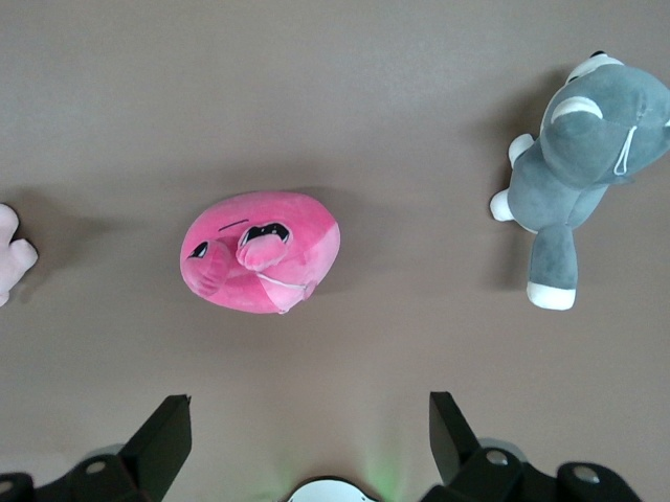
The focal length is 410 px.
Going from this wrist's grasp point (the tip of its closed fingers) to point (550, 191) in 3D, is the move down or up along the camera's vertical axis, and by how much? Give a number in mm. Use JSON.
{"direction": "up", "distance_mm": 127}

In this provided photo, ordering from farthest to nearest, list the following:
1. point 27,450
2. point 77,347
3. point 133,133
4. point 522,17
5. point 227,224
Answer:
point 27,450 > point 77,347 > point 133,133 > point 522,17 > point 227,224

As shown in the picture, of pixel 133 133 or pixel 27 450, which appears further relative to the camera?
pixel 27 450

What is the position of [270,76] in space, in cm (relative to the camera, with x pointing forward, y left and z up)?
(49.2, 8.1, 21.5)

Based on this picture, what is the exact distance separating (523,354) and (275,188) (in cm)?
44.2

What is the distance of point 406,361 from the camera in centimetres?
61.9

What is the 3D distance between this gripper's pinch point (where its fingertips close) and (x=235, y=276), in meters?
0.271

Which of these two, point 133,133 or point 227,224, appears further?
point 133,133

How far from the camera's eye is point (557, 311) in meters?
0.588

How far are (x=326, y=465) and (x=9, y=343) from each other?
538 millimetres

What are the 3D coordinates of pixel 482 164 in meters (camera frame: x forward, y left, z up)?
(0.522, -0.187, 0.114)

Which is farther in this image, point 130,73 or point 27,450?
point 27,450

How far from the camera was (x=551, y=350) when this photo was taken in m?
0.610

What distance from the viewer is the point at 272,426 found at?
662 millimetres

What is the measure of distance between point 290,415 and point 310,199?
14.71 inches

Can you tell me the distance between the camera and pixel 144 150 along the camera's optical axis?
1.711ft

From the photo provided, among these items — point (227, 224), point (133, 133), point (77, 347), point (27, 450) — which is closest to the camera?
point (227, 224)

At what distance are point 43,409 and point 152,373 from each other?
7.99 inches

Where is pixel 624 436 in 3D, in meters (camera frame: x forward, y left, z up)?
(0.659, -0.472, -0.303)

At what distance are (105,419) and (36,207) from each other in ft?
1.174

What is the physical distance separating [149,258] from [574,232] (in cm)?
59.1

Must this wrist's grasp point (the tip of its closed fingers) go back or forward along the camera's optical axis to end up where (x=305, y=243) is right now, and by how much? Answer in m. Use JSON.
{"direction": "forward", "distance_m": 0.266}

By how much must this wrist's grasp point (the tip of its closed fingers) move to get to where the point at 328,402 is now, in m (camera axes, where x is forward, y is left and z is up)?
(0.481, 0.004, -0.179)

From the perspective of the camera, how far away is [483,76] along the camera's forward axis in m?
0.488

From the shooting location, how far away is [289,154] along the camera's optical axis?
52.1 cm

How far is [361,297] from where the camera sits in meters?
0.585

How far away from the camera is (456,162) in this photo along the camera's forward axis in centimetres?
52.2
